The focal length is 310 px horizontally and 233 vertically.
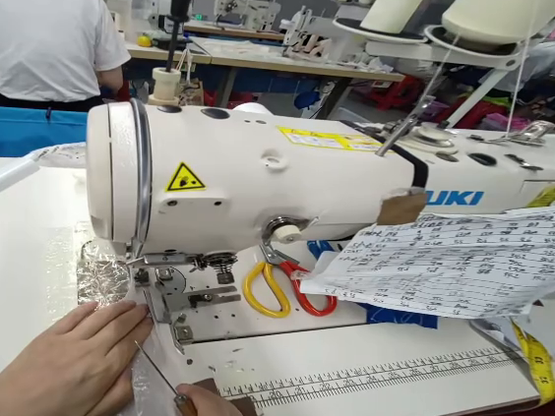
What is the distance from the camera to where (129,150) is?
0.145 meters

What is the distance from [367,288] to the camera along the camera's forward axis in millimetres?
326

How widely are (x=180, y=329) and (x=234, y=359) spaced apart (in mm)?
62

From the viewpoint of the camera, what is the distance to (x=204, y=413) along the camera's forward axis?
186 millimetres

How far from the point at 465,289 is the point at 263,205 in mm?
245

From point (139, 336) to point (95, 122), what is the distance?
0.771 ft

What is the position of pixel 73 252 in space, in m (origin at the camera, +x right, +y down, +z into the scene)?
(-0.236, 0.069, 0.315)

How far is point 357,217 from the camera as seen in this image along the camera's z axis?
23.0 cm

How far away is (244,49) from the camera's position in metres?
1.585

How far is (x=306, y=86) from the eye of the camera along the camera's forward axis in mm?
1967

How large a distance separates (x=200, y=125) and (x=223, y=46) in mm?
1652

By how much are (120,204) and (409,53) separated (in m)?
0.531

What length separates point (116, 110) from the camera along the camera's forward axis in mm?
154

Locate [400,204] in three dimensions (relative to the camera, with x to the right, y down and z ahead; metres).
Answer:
(0.073, -0.001, 0.234)

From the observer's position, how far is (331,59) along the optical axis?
1.787 meters

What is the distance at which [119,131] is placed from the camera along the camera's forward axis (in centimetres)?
14.6

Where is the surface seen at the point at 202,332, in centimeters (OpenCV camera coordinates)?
(-7.1, 16.5, 29.3)
